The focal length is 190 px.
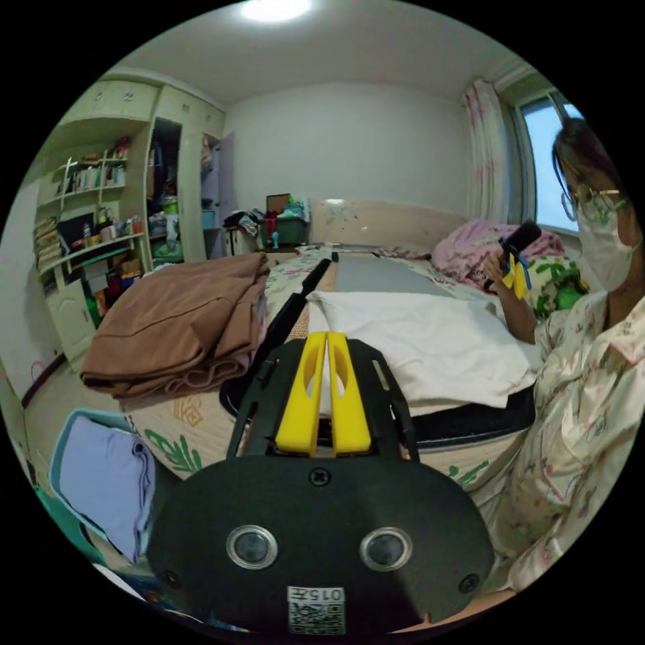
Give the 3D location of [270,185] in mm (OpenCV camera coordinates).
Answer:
(-907, -2414, 2553)

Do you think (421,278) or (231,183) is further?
(231,183)

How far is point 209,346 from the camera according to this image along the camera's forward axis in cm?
21.3

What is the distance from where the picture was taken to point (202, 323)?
20.4cm

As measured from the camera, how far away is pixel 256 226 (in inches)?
99.50

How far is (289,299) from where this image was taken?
67.4 centimetres

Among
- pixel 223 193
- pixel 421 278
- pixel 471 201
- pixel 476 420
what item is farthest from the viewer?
pixel 223 193

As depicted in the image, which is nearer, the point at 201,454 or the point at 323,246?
the point at 201,454

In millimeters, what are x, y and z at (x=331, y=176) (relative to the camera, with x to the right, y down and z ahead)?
(110, -2417, 2403)

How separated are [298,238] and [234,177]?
1.837m

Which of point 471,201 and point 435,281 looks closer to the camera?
point 435,281

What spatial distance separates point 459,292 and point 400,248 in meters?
1.530

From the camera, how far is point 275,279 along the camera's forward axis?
0.990 metres

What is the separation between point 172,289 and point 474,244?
194.8 centimetres

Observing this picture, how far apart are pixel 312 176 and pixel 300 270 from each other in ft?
7.949

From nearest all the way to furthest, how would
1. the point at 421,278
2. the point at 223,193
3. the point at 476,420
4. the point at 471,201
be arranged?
the point at 476,420
the point at 421,278
the point at 471,201
the point at 223,193

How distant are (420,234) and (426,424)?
3193 millimetres

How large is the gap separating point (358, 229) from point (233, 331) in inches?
117.46

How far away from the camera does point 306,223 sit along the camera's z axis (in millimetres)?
2706

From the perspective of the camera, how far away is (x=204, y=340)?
8.03 inches

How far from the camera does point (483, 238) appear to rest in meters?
1.208

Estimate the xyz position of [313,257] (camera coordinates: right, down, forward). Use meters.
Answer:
(-0.110, -0.713, 1.787)

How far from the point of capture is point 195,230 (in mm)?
2352
